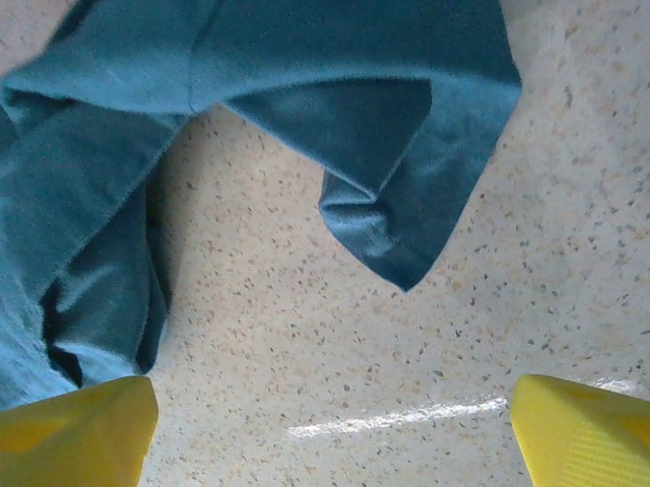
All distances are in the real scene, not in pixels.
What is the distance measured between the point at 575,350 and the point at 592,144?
0.085 meters

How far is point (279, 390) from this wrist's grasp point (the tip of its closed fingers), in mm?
146

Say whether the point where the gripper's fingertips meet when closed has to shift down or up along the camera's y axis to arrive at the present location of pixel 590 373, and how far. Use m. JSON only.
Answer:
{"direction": "down", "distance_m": 0.019}

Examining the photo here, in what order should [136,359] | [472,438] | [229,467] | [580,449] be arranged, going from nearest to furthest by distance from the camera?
[580,449], [472,438], [136,359], [229,467]

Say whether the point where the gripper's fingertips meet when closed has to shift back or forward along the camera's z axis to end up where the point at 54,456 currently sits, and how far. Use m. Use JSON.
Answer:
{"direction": "back", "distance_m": 0.031}

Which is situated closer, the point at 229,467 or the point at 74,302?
the point at 74,302

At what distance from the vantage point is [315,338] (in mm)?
214

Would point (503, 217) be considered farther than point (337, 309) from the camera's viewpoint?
No

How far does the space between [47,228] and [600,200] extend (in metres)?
0.237

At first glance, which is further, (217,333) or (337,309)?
(217,333)

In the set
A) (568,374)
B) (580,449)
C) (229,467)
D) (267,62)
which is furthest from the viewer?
(229,467)

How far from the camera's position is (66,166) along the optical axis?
178mm

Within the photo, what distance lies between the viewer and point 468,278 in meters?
0.179

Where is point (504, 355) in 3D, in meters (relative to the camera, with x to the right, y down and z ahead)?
(0.080, 0.049, 0.178)

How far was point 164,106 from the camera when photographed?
0.154 meters

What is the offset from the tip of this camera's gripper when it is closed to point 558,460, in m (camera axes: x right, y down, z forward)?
(0.044, 0.007, -0.017)

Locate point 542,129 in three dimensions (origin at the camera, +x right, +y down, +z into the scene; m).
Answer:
(0.087, -0.048, 0.159)

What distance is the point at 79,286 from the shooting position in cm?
19.8

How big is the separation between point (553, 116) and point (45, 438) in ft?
0.607

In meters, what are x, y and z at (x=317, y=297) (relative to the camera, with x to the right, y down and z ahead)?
(-0.005, 0.026, 0.209)

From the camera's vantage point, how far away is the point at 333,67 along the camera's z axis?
14.2cm

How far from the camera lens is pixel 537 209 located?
6.47 inches

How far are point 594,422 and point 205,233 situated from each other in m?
0.203

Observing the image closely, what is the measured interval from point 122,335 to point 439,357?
0.164m

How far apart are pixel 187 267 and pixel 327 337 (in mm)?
96

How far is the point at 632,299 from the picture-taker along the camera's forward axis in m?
0.157

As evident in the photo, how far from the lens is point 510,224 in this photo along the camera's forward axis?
6.66 inches
